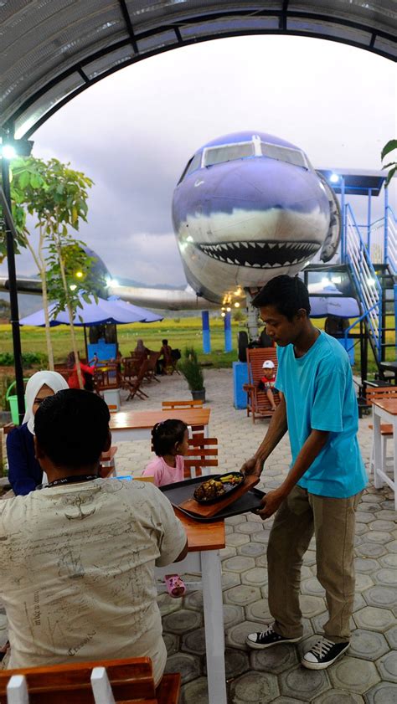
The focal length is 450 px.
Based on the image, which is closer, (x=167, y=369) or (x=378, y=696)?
(x=378, y=696)

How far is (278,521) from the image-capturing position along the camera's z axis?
2.48 metres

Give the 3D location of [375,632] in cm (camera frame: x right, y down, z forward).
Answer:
(103, 163, 262)

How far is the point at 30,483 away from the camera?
2.67m

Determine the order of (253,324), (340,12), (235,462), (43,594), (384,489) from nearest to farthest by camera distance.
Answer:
(43,594) → (340,12) → (384,489) → (235,462) → (253,324)

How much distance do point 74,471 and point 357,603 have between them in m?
2.49

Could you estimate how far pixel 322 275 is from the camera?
1691cm

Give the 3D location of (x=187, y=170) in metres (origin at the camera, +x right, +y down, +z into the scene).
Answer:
(-0.23, -3.67, 9.13)

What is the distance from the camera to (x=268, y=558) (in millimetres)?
2527

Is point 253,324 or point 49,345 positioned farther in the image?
point 253,324

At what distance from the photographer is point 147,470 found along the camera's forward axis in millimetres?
3312

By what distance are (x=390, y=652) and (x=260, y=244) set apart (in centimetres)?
557

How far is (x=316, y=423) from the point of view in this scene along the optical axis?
2.07 m

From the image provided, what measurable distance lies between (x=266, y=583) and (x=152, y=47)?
4891 millimetres

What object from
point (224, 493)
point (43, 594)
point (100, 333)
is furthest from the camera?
point (100, 333)

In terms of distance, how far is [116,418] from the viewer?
4914 millimetres

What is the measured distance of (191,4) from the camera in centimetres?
406

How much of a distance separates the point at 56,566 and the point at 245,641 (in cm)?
188

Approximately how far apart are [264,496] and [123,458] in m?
5.15

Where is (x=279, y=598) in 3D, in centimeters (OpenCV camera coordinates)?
(45, 136, 250)

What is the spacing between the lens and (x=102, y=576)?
4.07 ft

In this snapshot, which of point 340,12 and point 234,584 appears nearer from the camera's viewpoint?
point 234,584

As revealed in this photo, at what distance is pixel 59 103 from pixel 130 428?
3.32 metres
